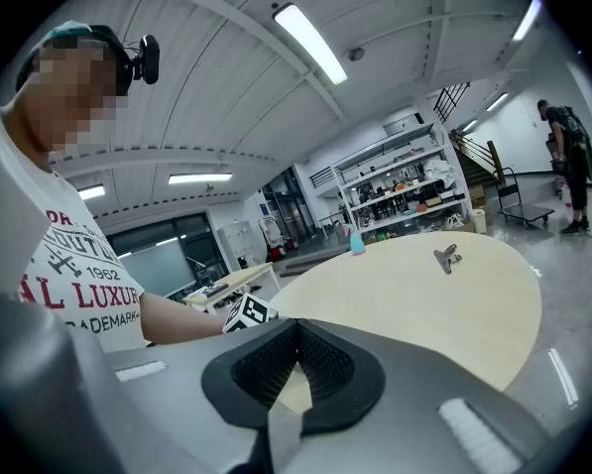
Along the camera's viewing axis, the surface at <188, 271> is 130.5 inches out.
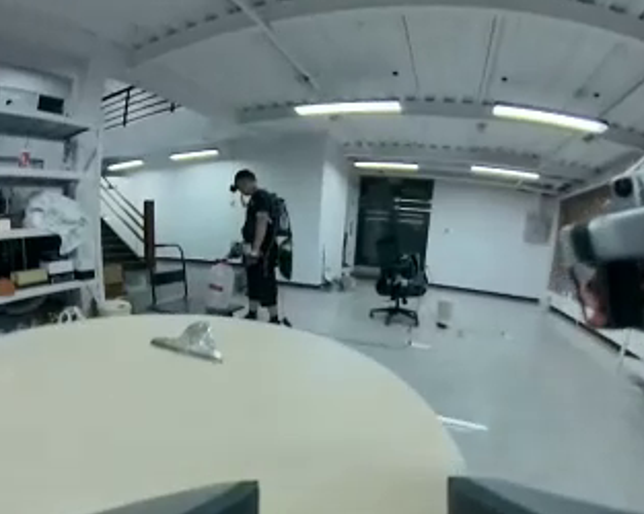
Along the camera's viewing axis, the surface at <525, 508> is 1.8 inches out.
